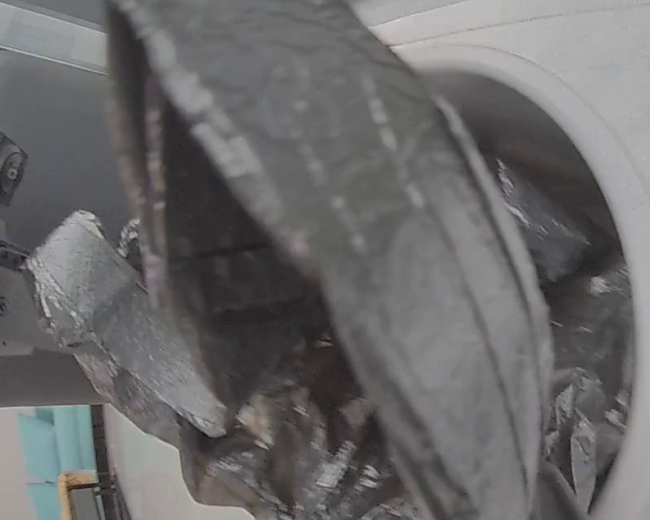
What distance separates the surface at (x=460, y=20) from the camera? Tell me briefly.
In camera coordinates, the surface at (x=460, y=20) has a depth of 0.453 metres.
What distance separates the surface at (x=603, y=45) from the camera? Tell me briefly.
In camera coordinates, the surface at (x=603, y=45) has a depth of 0.296 metres.
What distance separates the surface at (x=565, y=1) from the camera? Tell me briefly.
In camera coordinates, the surface at (x=565, y=1) has a depth of 0.330 metres.
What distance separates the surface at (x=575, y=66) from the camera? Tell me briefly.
In camera coordinates, the surface at (x=575, y=66) has a depth of 0.321 metres.
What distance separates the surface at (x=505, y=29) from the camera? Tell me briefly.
In camera coordinates, the surface at (x=505, y=29) has a depth of 0.394 metres.
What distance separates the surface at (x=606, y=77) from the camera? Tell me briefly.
In camera coordinates, the surface at (x=606, y=77) has a depth of 0.294 metres.
